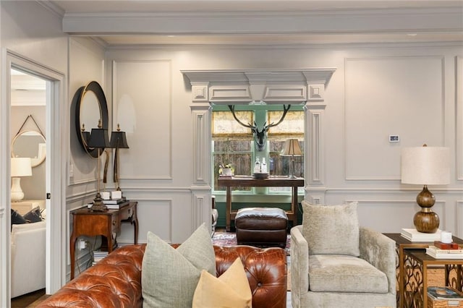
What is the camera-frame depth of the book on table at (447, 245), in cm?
274.6
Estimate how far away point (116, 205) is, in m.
4.062
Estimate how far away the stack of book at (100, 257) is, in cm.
394.7
